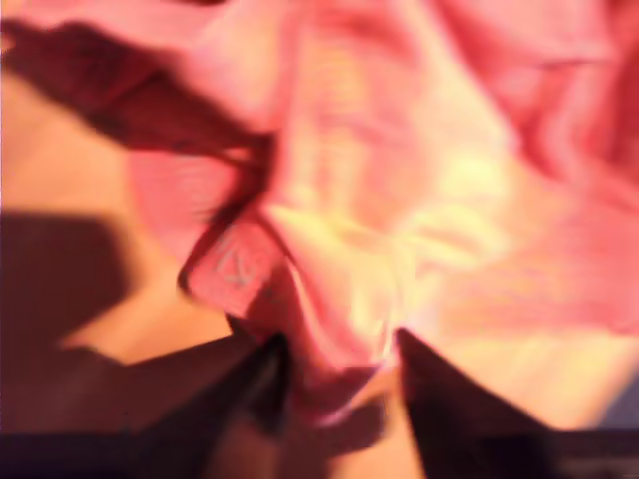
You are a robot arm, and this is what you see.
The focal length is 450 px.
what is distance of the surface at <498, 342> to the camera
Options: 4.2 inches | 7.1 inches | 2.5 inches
7.1 inches
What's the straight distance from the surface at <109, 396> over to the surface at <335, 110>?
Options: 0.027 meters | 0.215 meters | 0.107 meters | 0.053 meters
0.107 meters
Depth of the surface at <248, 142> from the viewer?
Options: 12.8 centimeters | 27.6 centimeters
12.8 centimeters
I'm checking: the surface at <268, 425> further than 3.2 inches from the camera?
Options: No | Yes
Yes
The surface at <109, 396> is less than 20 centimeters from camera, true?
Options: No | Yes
Yes
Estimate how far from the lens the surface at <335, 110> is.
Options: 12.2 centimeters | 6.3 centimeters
12.2 centimeters
